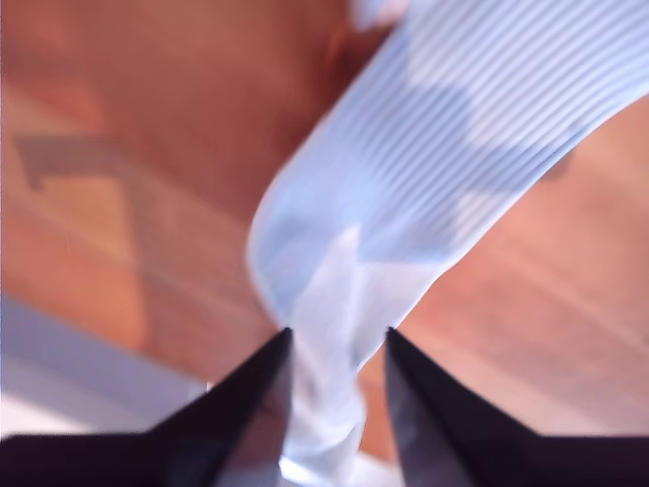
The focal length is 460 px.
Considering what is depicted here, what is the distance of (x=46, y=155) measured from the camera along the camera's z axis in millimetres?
157

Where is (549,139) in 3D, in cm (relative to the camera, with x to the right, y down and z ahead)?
(6.9, -3.4, 14.7)

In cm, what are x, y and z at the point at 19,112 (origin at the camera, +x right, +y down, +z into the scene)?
(-10.1, -4.3, 14.9)

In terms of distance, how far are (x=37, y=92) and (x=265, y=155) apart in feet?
0.242

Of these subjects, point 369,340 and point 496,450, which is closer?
point 496,450

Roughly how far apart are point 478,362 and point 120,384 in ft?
0.546

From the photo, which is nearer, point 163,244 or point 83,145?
point 83,145

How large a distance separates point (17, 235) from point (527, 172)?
188mm

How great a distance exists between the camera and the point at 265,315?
0.194 meters

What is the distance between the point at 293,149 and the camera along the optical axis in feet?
0.505

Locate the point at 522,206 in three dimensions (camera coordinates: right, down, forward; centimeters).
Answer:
(6.8, -1.4, 16.4)

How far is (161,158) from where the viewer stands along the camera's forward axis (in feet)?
0.516

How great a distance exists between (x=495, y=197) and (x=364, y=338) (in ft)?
0.257

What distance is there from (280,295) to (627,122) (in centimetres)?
13.5

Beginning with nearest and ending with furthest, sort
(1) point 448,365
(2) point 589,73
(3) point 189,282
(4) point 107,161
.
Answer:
1. (2) point 589,73
2. (4) point 107,161
3. (3) point 189,282
4. (1) point 448,365

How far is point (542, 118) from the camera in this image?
0.143 meters

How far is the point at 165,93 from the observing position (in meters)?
0.145

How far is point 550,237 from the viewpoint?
170 millimetres

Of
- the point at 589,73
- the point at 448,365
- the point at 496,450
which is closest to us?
the point at 496,450

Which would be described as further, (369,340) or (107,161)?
(369,340)

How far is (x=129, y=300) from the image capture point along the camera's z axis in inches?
7.54

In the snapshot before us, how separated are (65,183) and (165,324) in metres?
0.070

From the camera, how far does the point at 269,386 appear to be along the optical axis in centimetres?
10.0
